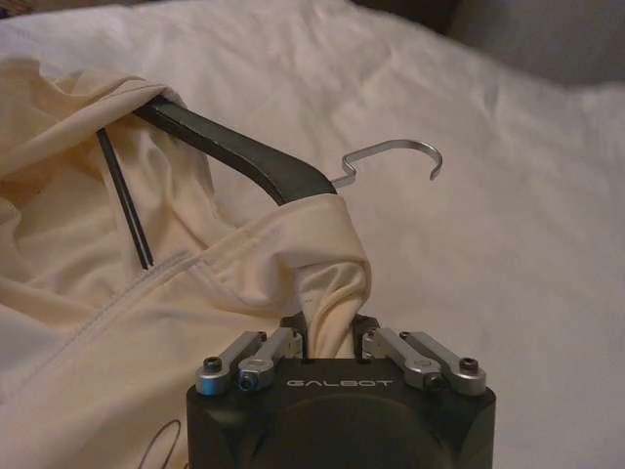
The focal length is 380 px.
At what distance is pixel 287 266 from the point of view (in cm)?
21.8

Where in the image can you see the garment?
[147,293]

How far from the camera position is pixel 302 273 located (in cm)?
21.3

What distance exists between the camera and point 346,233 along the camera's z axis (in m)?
0.223

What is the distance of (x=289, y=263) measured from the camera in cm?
21.7

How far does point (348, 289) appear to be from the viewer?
203 millimetres

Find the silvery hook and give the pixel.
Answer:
[398,145]

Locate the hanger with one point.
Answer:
(240, 147)

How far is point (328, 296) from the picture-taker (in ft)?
0.662

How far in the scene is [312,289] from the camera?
0.207m

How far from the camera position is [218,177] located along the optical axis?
0.393 meters
